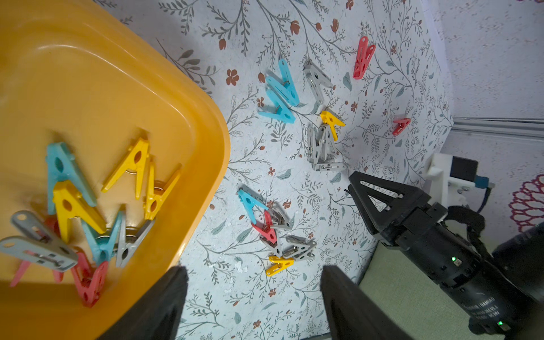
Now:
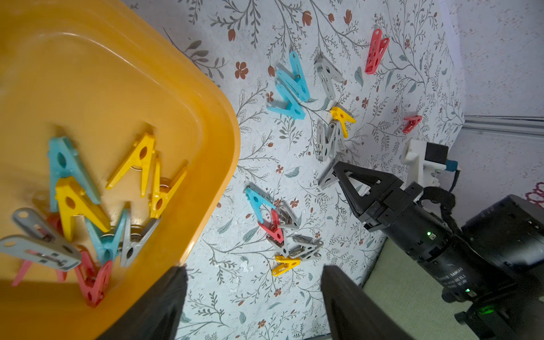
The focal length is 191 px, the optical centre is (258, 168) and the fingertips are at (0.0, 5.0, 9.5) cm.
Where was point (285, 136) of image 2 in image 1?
[276, 139]
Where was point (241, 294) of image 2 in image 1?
[236, 294]
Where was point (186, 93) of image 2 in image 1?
[179, 100]
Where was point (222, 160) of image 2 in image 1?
[213, 164]
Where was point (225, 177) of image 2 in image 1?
[215, 180]
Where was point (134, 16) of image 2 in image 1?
[126, 30]
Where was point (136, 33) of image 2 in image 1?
[129, 46]
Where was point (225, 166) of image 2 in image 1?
[216, 170]
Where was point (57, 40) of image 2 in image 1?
[55, 51]
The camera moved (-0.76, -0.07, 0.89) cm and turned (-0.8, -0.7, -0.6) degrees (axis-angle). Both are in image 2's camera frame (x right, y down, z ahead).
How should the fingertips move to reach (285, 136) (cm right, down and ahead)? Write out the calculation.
Same point in image 1: (276, 139)
Lens distortion: small
With the camera's turn undone = (276, 139) rotated by (0.8, 0.7, 0.6) degrees = (279, 136)
Shift in x = 279 - 285 = -6 px, too small to triangulate
Depth ≈ 26.3 cm
Right of the camera ≈ 3.7 cm
Down from the camera ≈ -4.2 cm
Offset = (right, down, depth) - fingertips = (3.7, -4.2, 26.3) - (0.0, 5.0, 9.5) = (3.7, -9.2, 16.8) cm
If I closed now, would that point be between the fingertips? no
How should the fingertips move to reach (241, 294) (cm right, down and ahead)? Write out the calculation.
Same point in image 1: (236, 294)
Lens distortion: small
With the camera's turn undone = (236, 294) rotated by (0.8, 0.7, 0.6) degrees = (237, 290)
Shift in x = 237 - 241 = -4 px, too small to triangulate
Depth ≈ 30.2 cm
Right of the camera ≈ -2.7 cm
Down from the camera ≈ 18.7 cm
Offset = (right, down, depth) - fingertips = (-2.7, 18.7, 30.2) - (0.0, 5.0, 9.5) = (-2.7, 13.7, 20.7) cm
If I closed now, would that point be between the fingertips? no
